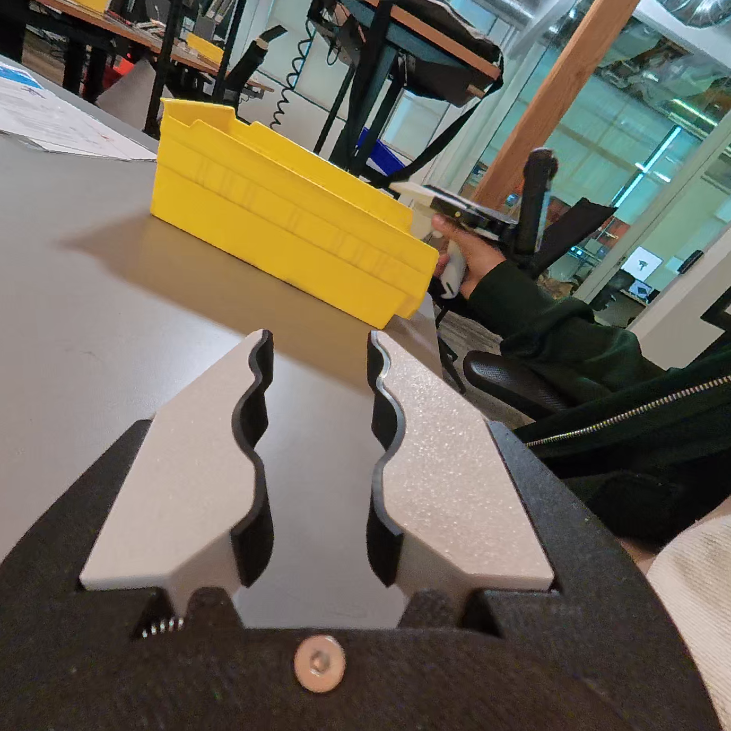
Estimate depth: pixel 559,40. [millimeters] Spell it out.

four thousand seven hundred seventy-seven millimetres

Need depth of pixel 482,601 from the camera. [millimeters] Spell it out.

sixty-three millimetres

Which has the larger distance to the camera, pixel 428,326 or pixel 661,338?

pixel 661,338

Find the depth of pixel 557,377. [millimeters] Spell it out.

four hundred fifty-nine millimetres

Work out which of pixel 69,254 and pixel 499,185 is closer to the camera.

pixel 69,254

